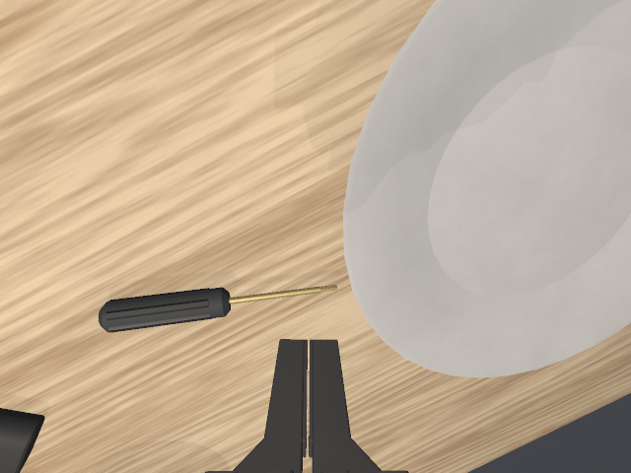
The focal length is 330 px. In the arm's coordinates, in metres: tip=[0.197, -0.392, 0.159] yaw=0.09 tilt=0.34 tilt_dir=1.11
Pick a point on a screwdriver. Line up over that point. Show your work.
Screwdriver: at (180, 306)
Going straight down, the gripper lands at: (284, 249)
Offset right in the image ≈ -0.056 m
Offset up in the image ≈ -0.021 m
Image right, in the arm's axes = (cos(yaw), sin(yaw)) = (cos(0.09), sin(0.09)) = (0.996, 0.090)
Image up, in the arm's axes = (-sin(yaw), cos(yaw)) = (-0.090, 0.996)
Move = offset right × image right + offset up × image up = -0.056 × (0.996, 0.090) + (-0.021) × (-0.090, 0.996) = (-0.054, -0.026) m
Goal = tip + move = (0.197, -0.392) + (-0.054, -0.026) = (0.143, -0.418) m
Distance to move = √((-0.054)² + (-0.026)²) = 0.060 m
Lined up to begin with (within 0.02 m)? 0.060 ≥ 0.02, so no
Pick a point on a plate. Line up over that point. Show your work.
Plate: at (497, 187)
Going straight down, the gripper lands at: (284, 249)
Offset right in the image ≈ 0.123 m
Offset up in the image ≈ 0.031 m
Image right, in the arm's axes = (cos(yaw), sin(yaw)) = (cos(0.09), sin(0.09)) = (0.996, 0.090)
Image up, in the arm's axes = (-sin(yaw), cos(yaw)) = (-0.090, 0.996)
Move = offset right × image right + offset up × image up = 0.123 × (0.996, 0.090) + 0.031 × (-0.090, 0.996) = (0.120, 0.042) m
Goal = tip + move = (0.197, -0.392) + (0.120, 0.042) = (0.317, -0.350) m
Distance to move = √(0.120² + 0.042²) = 0.127 m
Lined up to begin with (within 0.02 m)? 0.127 ≥ 0.02, so no
